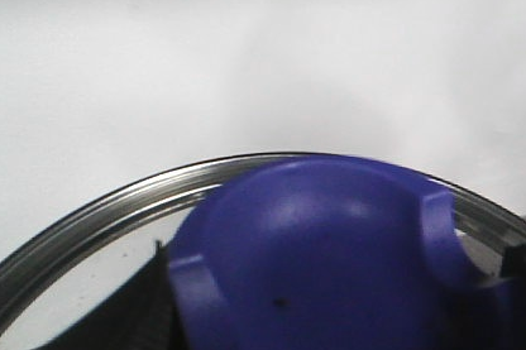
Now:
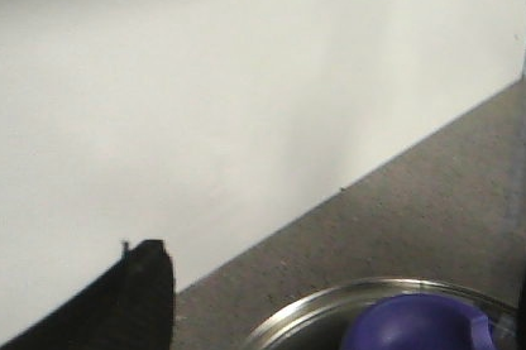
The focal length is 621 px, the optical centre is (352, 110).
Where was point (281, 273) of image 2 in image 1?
hidden
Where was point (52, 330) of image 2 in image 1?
on the gripper
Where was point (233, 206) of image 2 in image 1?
[496, 180]
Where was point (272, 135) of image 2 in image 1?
out of view
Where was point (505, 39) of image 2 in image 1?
out of view
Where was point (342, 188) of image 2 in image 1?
out of view
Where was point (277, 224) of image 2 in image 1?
out of view
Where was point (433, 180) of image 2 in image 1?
out of view
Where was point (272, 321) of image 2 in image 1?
out of view
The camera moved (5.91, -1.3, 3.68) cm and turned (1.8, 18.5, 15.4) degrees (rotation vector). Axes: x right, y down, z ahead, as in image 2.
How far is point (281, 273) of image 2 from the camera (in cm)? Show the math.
Same point in image 1: hidden, so can't triangulate
Depth ≈ 50.8 cm
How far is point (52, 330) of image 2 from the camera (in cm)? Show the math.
Same point in image 1: it moves with the camera, so can't triangulate
Depth ≈ 7.9 cm
